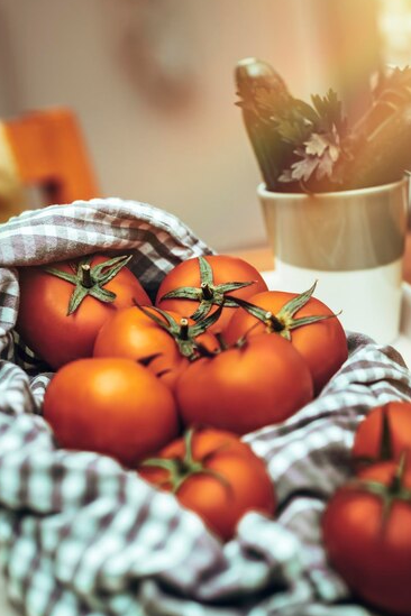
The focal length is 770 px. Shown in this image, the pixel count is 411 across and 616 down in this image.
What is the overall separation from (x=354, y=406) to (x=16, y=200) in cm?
81

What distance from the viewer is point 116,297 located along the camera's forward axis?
477 mm

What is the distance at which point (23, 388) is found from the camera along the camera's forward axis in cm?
41

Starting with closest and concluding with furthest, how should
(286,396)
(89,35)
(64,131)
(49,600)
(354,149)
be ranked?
(49,600) < (286,396) < (354,149) < (64,131) < (89,35)

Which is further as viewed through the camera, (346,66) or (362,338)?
(346,66)

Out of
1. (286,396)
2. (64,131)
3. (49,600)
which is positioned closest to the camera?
(49,600)

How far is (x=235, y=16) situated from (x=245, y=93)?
137 centimetres

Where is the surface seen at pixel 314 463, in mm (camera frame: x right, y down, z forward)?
(51, 73, 359)

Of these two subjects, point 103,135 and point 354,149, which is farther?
point 103,135

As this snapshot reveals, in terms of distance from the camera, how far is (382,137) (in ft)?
1.87

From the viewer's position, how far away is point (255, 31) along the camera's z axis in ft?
6.29

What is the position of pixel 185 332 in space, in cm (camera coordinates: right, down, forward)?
(-1, 1, 41)

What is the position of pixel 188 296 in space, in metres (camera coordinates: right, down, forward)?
(-0.01, -0.01, 0.47)

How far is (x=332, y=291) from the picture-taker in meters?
0.63

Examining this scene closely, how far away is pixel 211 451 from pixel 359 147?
0.33m

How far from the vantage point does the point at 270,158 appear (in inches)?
24.2

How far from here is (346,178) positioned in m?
0.59

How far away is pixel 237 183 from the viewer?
197cm

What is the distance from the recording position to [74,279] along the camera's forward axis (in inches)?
19.2

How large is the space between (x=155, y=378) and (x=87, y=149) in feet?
5.33

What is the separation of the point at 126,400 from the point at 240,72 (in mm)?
374

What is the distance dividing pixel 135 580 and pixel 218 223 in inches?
67.7

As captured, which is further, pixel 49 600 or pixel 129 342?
pixel 129 342
